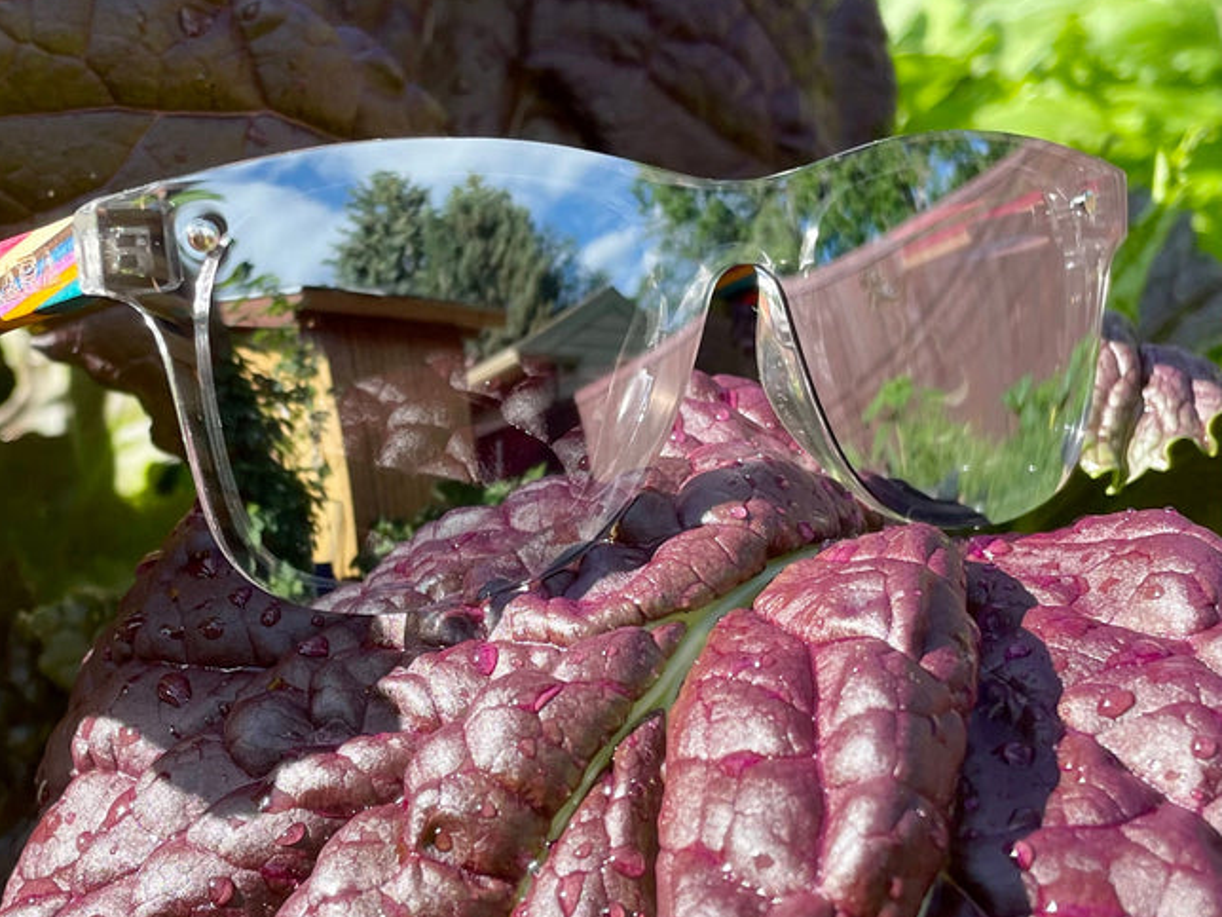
* **range to the mirrored lens at (x=433, y=344):** 32.9 centimeters.
* **the sunglasses distance to camera:** 33.8 centimeters.
* **camera range to the point at (x=306, y=809):** 28.7 centimeters.
* **sensor-to-point at (x=59, y=262) distance:** 31.1 centimeters.
* **true distance the sunglasses at (x=562, y=323) to the mirrored lens at (x=433, y=344):** 2.0 centimeters.
* **closest to lens, the point at (x=382, y=293) or the point at (x=490, y=864):** The point at (x=490, y=864).
* **point-to-point distance the point at (x=59, y=262)–the point at (x=490, y=864):** 9.4 centimeters.
